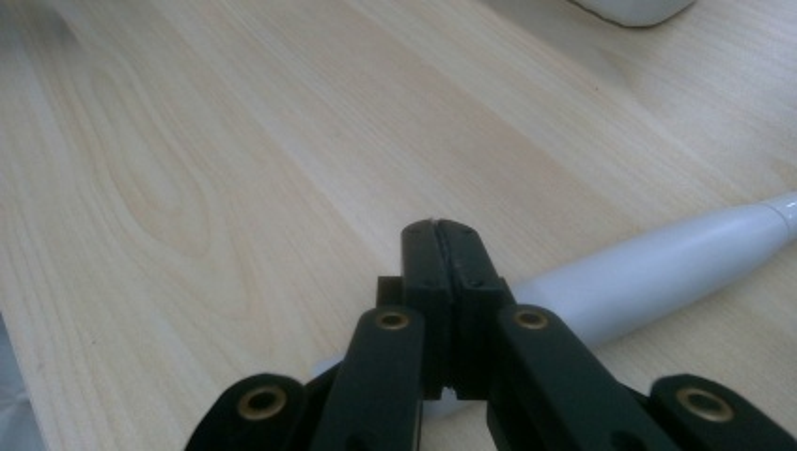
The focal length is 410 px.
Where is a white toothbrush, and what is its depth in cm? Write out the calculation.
Location: (658, 269)
Edges: (650, 232), (680, 307)
Apparent size = sqrt((680 - 650)**2 + (307 - 232)**2) = 81 px
Actual size ~ 2.5 cm
Depth = focal length * actual size / apparent size = 410 * 2.5 / 81 = 12.7 cm
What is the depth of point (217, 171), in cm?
16.6
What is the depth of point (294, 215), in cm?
15.5
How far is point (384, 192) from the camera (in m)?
0.159
